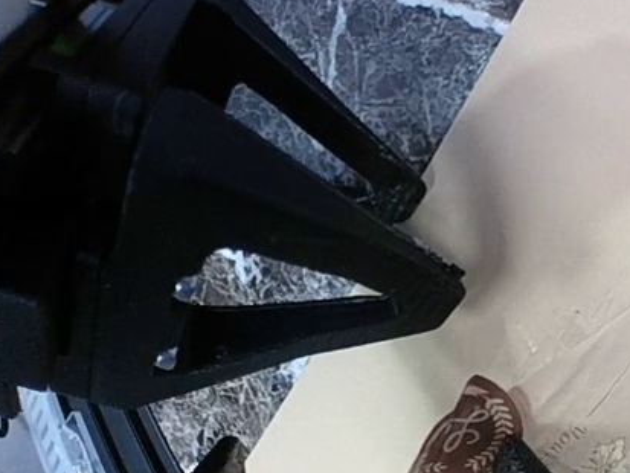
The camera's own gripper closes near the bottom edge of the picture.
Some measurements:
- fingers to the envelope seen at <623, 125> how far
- About 3.9 inches
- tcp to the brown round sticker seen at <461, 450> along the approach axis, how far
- About 0.6 inches
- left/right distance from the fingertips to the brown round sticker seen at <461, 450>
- Right 0.9 inches
